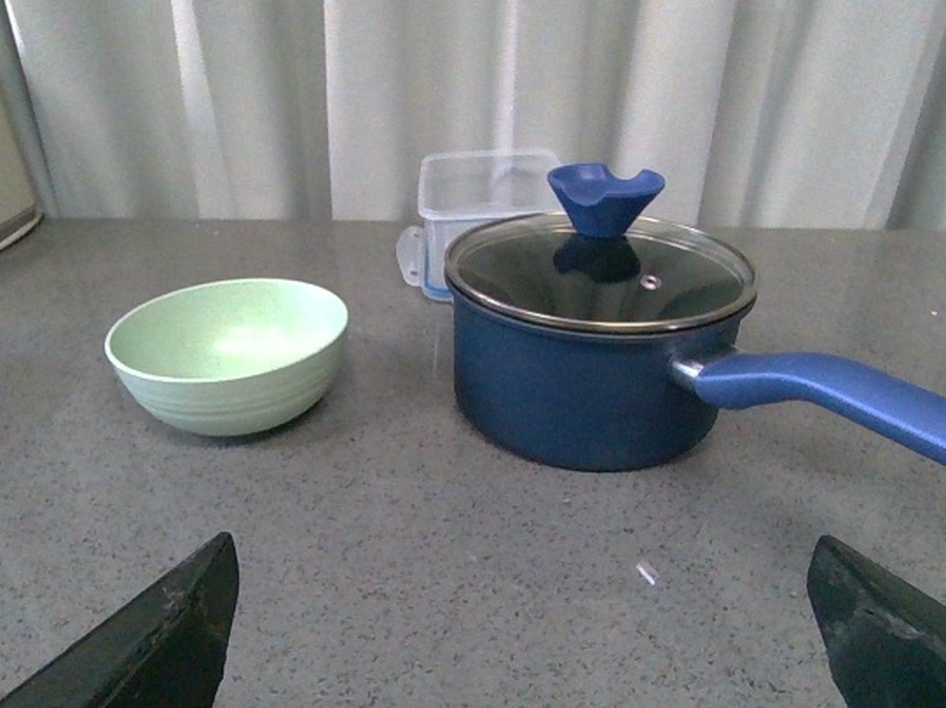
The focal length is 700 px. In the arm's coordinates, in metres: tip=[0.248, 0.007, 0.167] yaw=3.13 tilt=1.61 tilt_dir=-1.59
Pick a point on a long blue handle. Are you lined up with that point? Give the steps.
Long blue handle: pixel (938, 428)
Spot straight below the gripper: below the picture
Gap right in the picture ~ 0.160 m
Gap up in the picture ~ 0.130 m
Picture right, in the arm's axes = (cos(yaw), sin(yaw)) = (cos(3.13), sin(3.13)) = (-1.000, 0.012)
Picture up, in the arm's axes = (-sin(yaw), cos(yaw)) = (-0.012, -1.000)
Move = gap right * picture right + gap up * picture up = 0.160 * (-1.000, 0.012) + 0.130 * (-0.012, -1.000) = (-0.162, -0.128) m
Goal = tip + move = (0.248, 0.007) + (-0.162, -0.128) = (0.086, -0.121) m
Distance to move = sqrt((-0.162)**2 + (-0.128)**2) = 0.206 m
Lined up (within 0.02 m)? 0.206 >= 0.02, so no
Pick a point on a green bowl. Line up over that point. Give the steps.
Green bowl: pixel (226, 358)
Spot straight below the gripper: below the picture
Gap right in the picture ~ -0.160 m
Gap up in the picture ~ 0.333 m
Picture right, in the arm's axes = (cos(yaw), sin(yaw)) = (cos(3.13), sin(3.13)) = (-1.000, 0.012)
Picture up, in the arm's axes = (-sin(yaw), cos(yaw)) = (-0.012, -1.000)
Move = gap right * picture right + gap up * picture up = -0.160 * (-1.000, 0.012) + 0.333 * (-0.012, -1.000) = (0.156, -0.335) m
Goal = tip + move = (0.248, 0.007) + (0.156, -0.335) = (0.404, -0.328) m
Distance to move = sqrt(0.156**2 + (-0.335)**2) = 0.370 m
Lined up before the move (within 0.02 m)? 0.370 >= 0.02, so no
